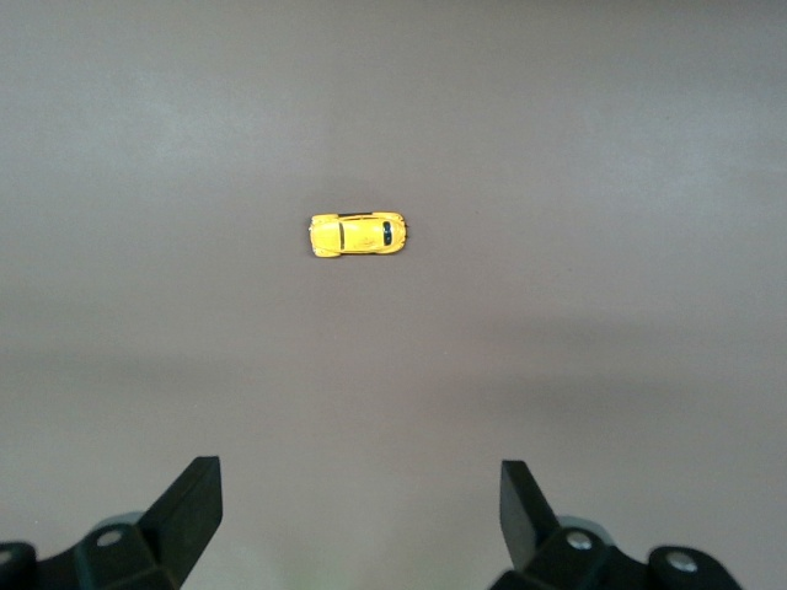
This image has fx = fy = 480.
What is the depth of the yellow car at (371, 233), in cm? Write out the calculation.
True span ≈ 10.5 cm
Endpoints: (310, 236), (405, 232)
Span in pixels = √((405 - 310)² + (236 - 232)²) = 95 px
Distance from the camera = focal length × true span / span in pixels = 480 × 10.5 / 95 = 53.1 cm
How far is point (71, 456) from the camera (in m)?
0.600
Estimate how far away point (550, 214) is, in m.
0.551
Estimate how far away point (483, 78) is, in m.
0.525
